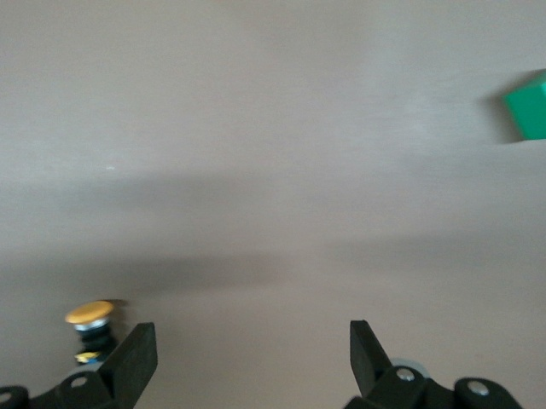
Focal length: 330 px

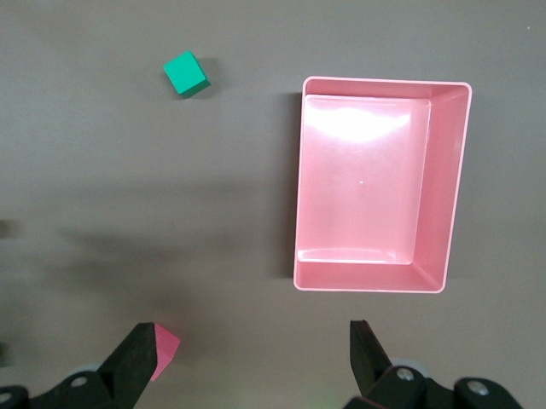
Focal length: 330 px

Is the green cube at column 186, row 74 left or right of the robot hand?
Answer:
left
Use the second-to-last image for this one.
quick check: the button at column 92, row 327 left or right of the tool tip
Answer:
left
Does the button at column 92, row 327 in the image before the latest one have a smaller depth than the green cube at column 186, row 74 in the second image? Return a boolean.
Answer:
true
